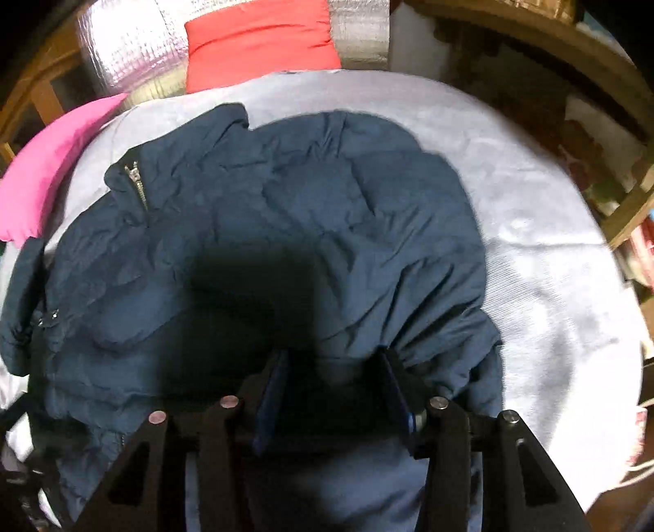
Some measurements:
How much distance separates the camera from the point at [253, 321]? 11.7 centimeters.
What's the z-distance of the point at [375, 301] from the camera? 11.9 centimeters.
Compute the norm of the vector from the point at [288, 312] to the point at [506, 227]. 18.6 centimeters.
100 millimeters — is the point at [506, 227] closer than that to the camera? No.
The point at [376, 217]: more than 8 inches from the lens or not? No.
